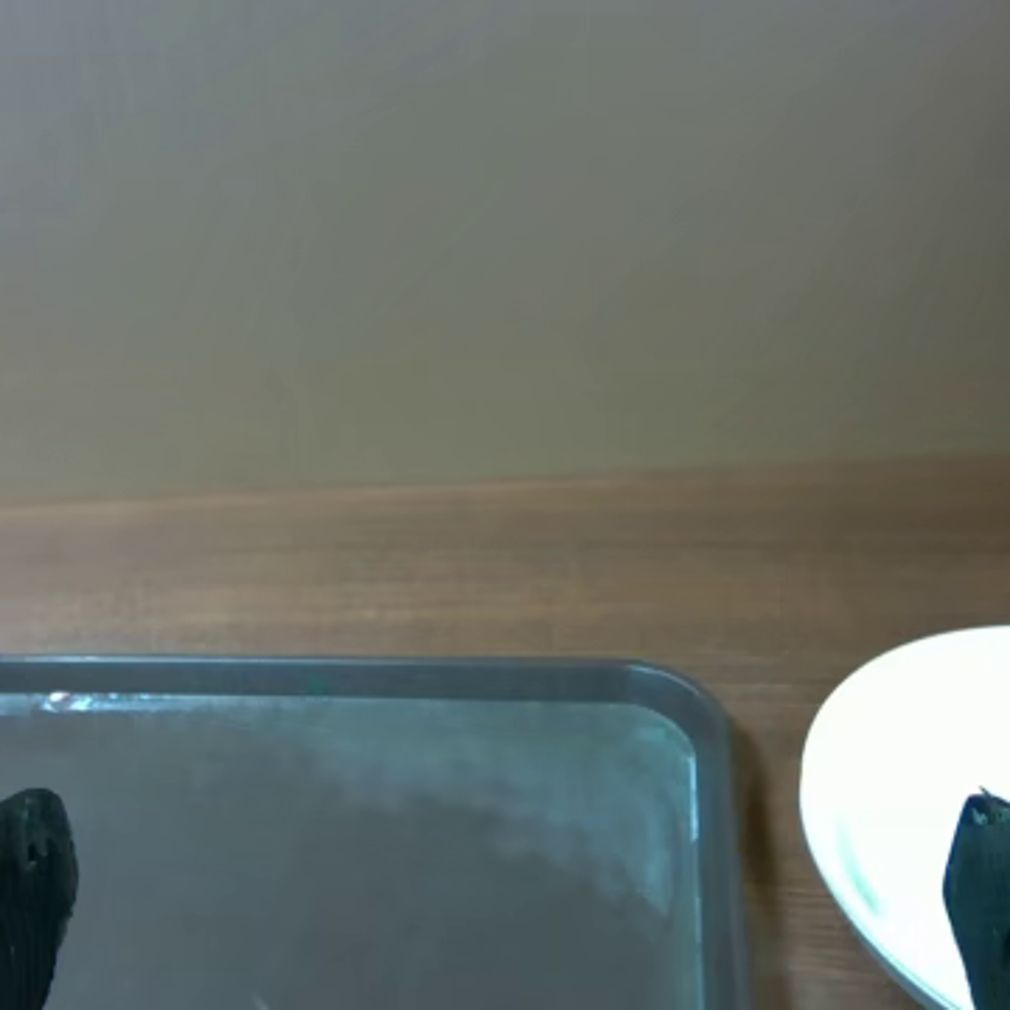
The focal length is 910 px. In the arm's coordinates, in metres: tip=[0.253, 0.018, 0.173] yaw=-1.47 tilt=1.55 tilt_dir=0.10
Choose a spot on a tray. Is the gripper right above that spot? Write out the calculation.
Tray: at (385, 831)
Spot straight below the gripper: below the picture
Offset right in the picture: about -0.067 m
Offset up in the picture: about 0.188 m
Picture right, in the arm's axes = (cos(yaw), sin(yaw)) = (cos(-1.47), sin(-1.47)) = (0.101, -0.995)
Picture up, in the arm's axes = (-sin(yaw), cos(yaw)) = (0.995, 0.101)
Move = offset right * picture right + offset up * picture up = -0.067 * (0.101, -0.995) + 0.188 * (0.995, 0.101) = (0.180, 0.086) m
New position = tip + move = (0.253, 0.018) + (0.180, 0.086) = (0.433, 0.104) m
Distance to move = sqrt(0.180^2 + 0.086^2) = 0.199 m
Lined up (within 0.02 m)? 0.199 >= 0.02, so no
